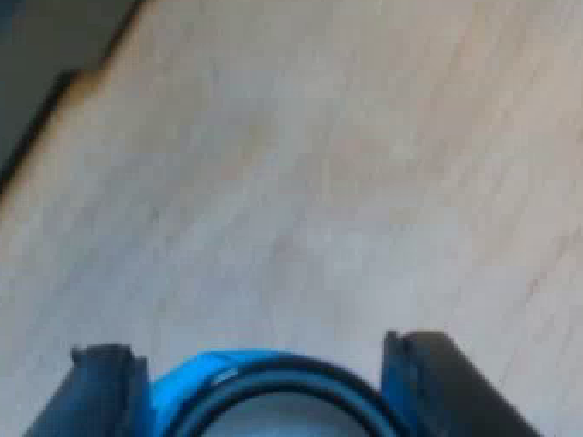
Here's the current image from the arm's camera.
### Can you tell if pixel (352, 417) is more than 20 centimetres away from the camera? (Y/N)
N

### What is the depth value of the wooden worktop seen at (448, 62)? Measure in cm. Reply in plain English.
Measured from the camera, the wooden worktop seen at (448, 62) is 28.8 centimetres away.

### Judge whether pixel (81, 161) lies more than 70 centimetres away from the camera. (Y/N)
N

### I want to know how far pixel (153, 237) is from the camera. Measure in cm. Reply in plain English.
Pixel (153, 237) has a depth from the camera of 27.2 centimetres.

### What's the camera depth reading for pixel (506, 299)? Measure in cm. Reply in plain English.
Seen from the camera, pixel (506, 299) lies at a depth of 26.0 centimetres.

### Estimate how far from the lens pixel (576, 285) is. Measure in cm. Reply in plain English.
Pixel (576, 285) sits 26.1 centimetres from the camera.

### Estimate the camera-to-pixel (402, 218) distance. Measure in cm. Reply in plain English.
The z-distance from the camera to pixel (402, 218) is 27.0 centimetres.

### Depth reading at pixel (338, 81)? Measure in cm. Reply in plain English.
The z-distance from the camera to pixel (338, 81) is 28.8 centimetres.

